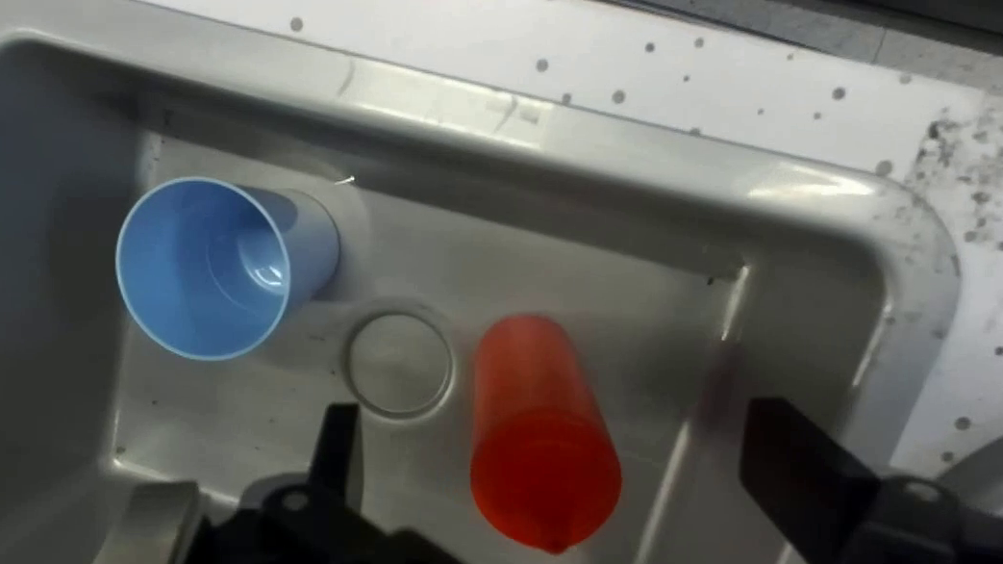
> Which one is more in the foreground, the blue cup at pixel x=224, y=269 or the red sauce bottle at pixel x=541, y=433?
the red sauce bottle
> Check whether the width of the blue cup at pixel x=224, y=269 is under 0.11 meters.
yes
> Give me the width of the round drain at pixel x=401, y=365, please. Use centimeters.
around 3.9 centimeters
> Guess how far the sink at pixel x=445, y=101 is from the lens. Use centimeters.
around 16.5 centimeters
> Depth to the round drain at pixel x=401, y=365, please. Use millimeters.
around 246 millimeters
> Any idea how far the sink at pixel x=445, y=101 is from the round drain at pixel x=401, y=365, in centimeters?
around 10.4 centimeters
